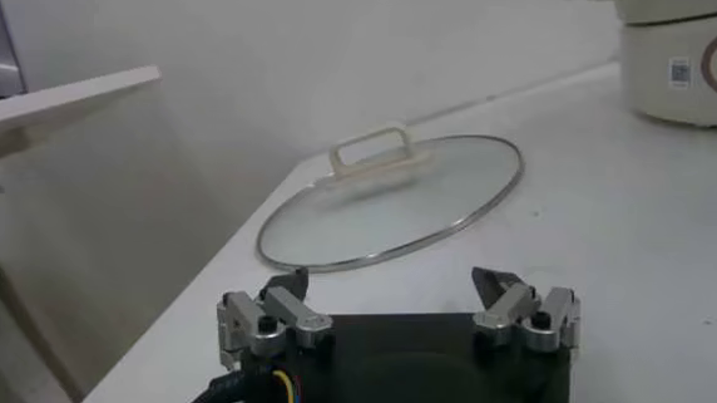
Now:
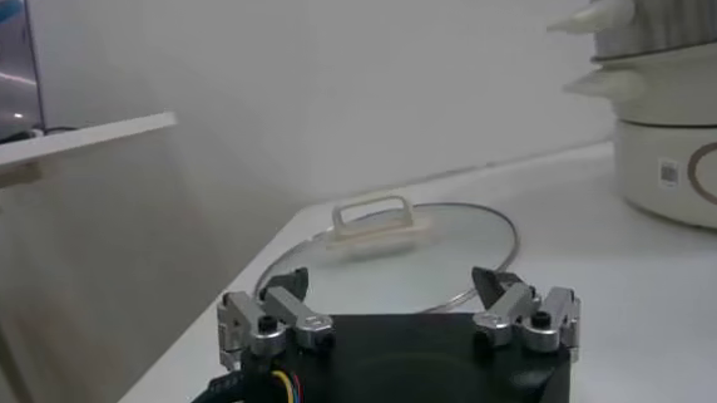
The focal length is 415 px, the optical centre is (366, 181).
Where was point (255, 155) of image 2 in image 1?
[248, 108]
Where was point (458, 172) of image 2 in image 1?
[457, 108]
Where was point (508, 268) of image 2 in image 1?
[513, 189]
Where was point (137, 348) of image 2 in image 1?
[155, 311]
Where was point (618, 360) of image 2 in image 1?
[631, 262]
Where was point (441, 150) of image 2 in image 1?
[439, 86]
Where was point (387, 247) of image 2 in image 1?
[389, 184]
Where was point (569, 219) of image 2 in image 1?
[575, 137]
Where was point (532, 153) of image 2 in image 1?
[533, 81]
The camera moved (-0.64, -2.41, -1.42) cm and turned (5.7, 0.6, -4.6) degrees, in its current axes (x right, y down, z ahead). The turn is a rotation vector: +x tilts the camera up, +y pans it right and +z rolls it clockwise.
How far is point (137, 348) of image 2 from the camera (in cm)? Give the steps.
Match in image 1: (155, 311)
Lens distortion: small
Without the rotation = (155, 311) rotated by (-5.7, -0.6, 4.6) degrees = (130, 340)
Shift in y = 340 − 348 = -8 px, too small to triangulate
Depth by eye ≈ 95.2 cm
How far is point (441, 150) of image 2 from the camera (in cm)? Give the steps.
Match in image 1: (439, 86)
Lens distortion: small
Without the rotation = (439, 86) rotated by (-5.7, -0.6, 4.6) degrees = (439, 135)
Shift in y = 135 − 150 = -15 px
Pixels from centre = 135 − 181 = -46 px
Depth = (focal length × move down − pixels from centre × move ahead) ÷ shift = (415 × (-2.41) − (-46) × (-1.42)) ÷ (-15) = (-1000.15 − 65.32) ÷ (-15) = -1065.47 ÷ (-15) = 71.0 cm
